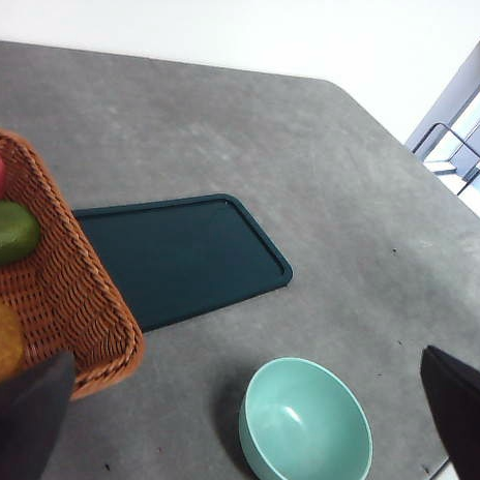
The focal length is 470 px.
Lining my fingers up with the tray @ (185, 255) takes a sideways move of 7.6 centimeters to the left.
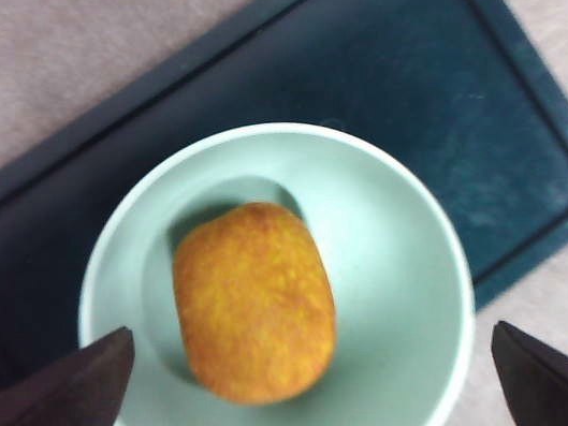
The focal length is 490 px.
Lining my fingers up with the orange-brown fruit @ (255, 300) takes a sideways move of 2.1 centimeters to the left.
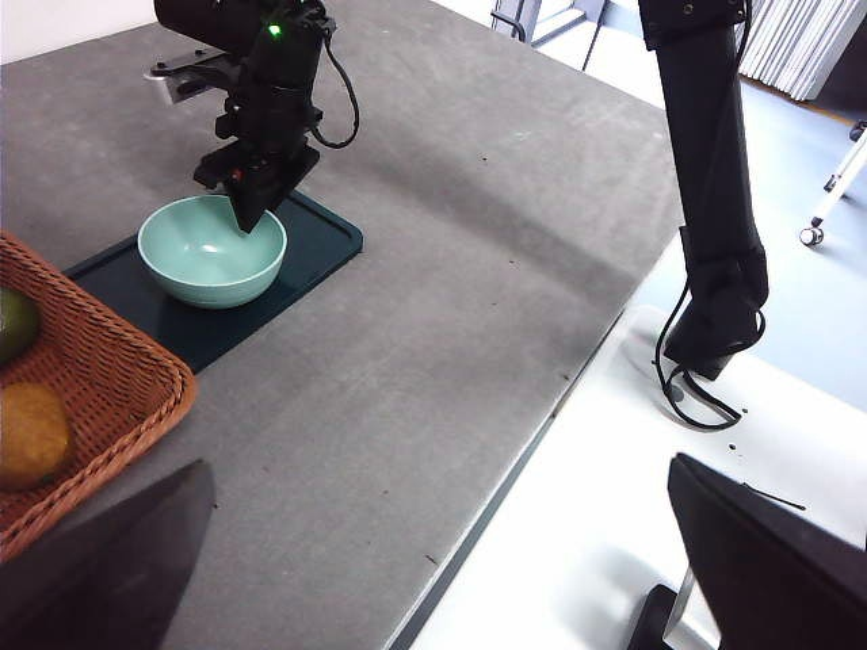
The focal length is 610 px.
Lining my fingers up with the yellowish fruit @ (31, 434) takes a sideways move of 26.5 centimeters to the left.
